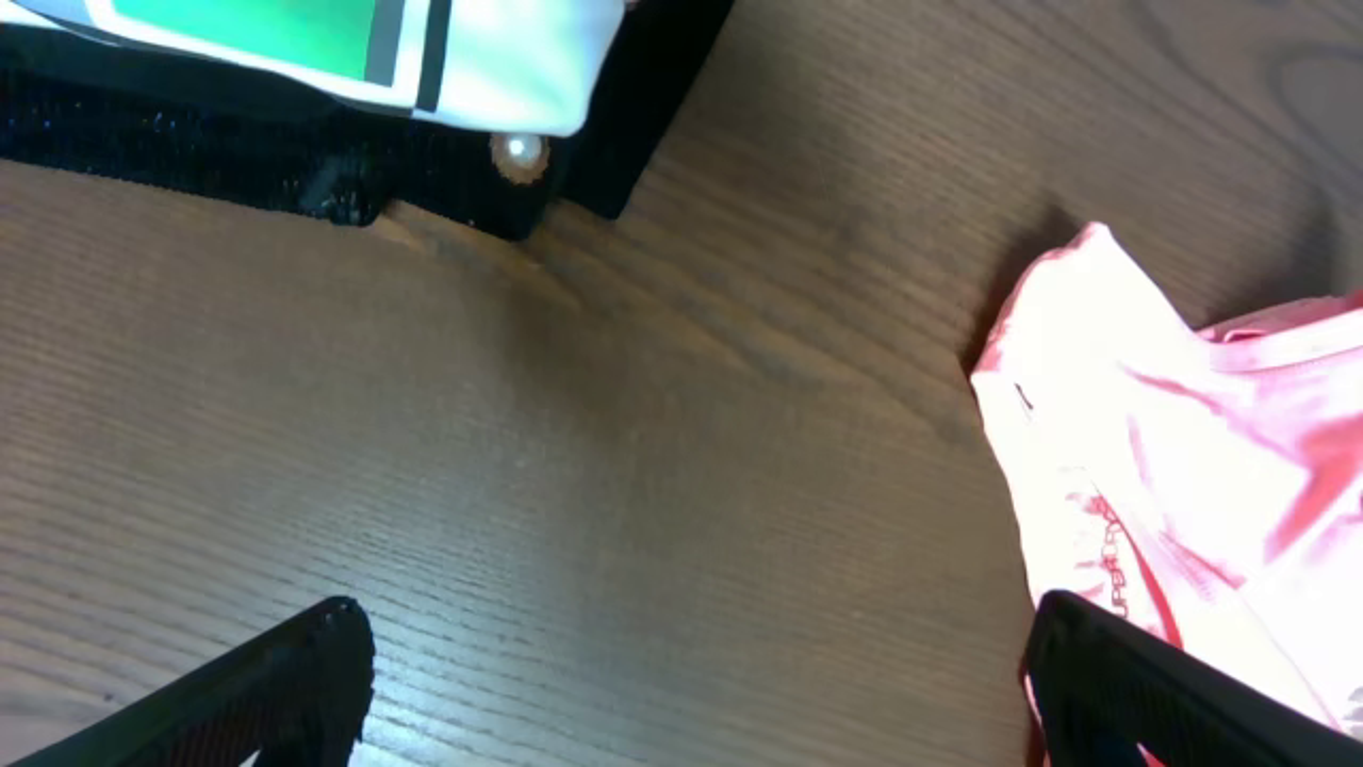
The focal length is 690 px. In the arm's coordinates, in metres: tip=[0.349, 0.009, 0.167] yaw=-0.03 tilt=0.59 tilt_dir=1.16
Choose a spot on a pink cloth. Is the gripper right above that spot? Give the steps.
Pink cloth: pixel (1176, 435)
Spot straight below the gripper: (571, 511)
Offset right in the picture ≈ 0.280 m
Offset up in the picture ≈ 0.032 m
Picture right, in the arm's axes = (cos(yaw), sin(yaw)) = (cos(-0.03), sin(-0.03)) = (1.000, -0.030)
Picture up, in the arm's axes = (-sin(yaw), cos(yaw)) = (0.030, 1.000)
Move = offset right × picture right + offset up × picture up = 0.280 × (1.000, -0.030) + 0.032 × (0.030, 1.000) = (0.281, 0.024) m
Goal = tip + move = (0.349, 0.009) + (0.281, 0.024) = (0.630, 0.033) m
Distance to move = √(0.281² + 0.024²) = 0.282 m
Lined up (within 0.02 m)? 0.282 ≥ 0.02, so no
